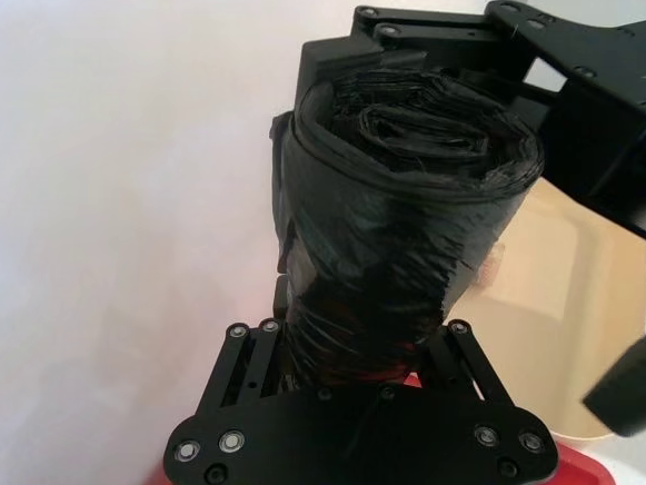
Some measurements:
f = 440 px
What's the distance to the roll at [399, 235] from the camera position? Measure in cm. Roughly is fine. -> 9
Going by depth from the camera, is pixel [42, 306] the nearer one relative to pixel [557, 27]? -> no
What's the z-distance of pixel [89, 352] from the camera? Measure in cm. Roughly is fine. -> 20
